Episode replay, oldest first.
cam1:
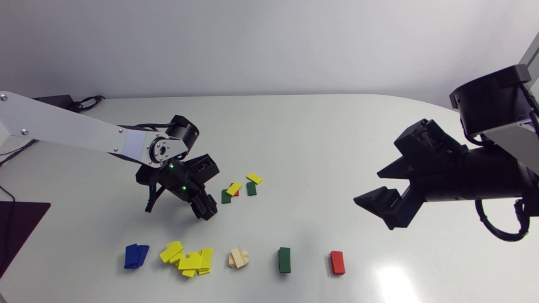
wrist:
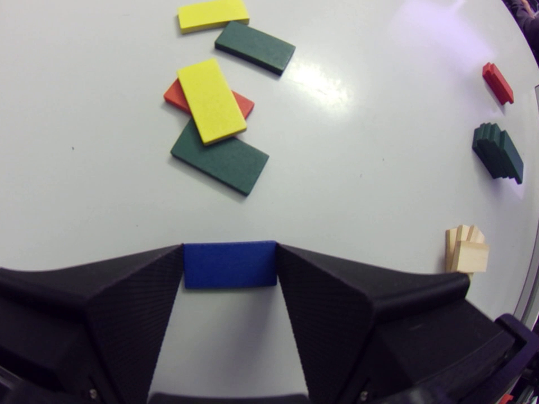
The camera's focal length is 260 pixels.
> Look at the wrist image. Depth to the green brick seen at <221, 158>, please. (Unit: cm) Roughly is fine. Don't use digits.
Eleven centimetres.
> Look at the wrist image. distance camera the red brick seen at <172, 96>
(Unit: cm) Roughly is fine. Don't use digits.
Eleven centimetres.
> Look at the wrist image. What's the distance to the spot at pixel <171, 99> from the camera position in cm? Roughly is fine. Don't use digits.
Eleven centimetres.
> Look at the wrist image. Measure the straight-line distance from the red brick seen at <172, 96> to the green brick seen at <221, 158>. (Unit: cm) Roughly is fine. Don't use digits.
Four centimetres.
